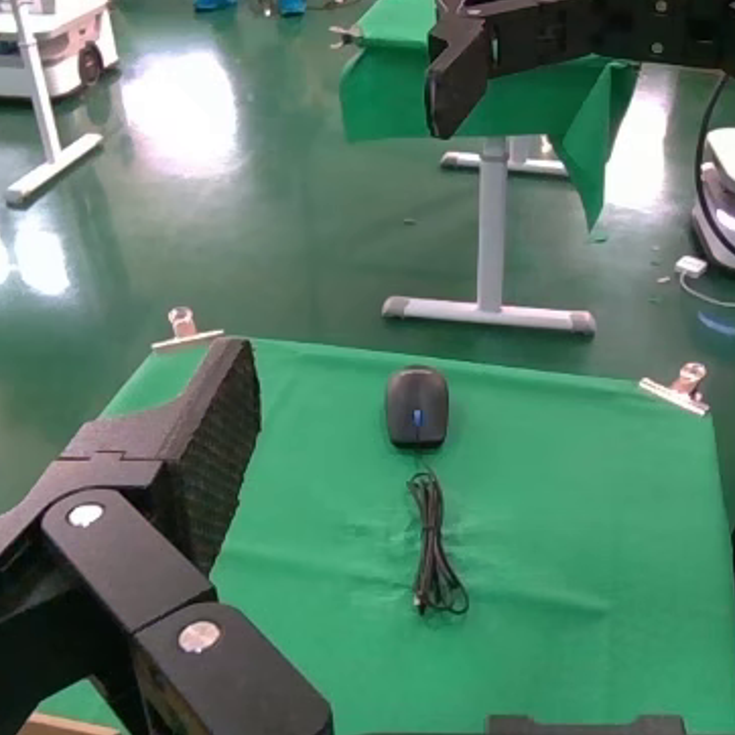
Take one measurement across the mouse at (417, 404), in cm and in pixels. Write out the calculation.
Physical size ≈ 7.9 cm
Edge pixels: (417, 368), (417, 447)
Apparent size = 447 − 368 = 79 px
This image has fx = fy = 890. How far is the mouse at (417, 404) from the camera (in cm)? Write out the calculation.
Distance = focal length × physical size ÷ apparent size = 890 × 7.9 ÷ 79 = 89.0 cm
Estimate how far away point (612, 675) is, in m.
0.641
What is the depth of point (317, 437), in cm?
84.1
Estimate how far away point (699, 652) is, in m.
0.660
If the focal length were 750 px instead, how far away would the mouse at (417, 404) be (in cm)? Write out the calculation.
Distance = focal length × physical size ÷ apparent size = 750 × 7.9 ÷ 79 = 75.0 cm
